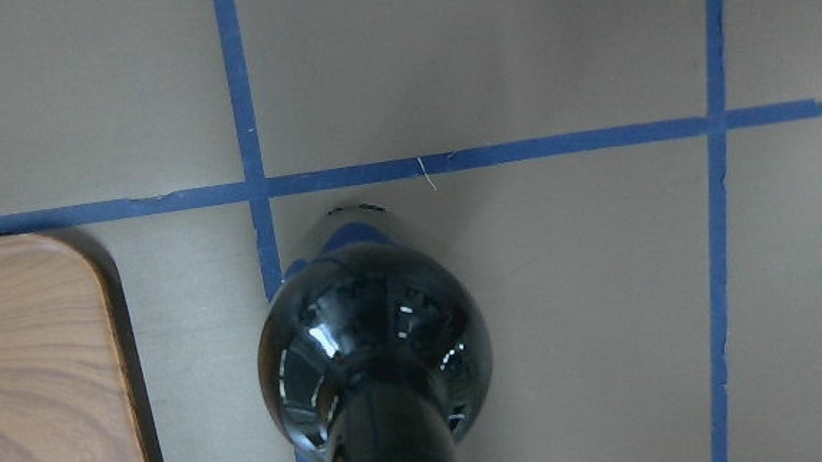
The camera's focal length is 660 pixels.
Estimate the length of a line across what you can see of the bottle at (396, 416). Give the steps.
True size ≈ 6.2 cm
Endpoints: (273, 416), (475, 416)
Size in the image = 475 - 273 = 202 px
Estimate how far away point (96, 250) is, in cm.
33.9
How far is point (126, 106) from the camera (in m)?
0.324
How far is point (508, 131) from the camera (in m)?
0.340
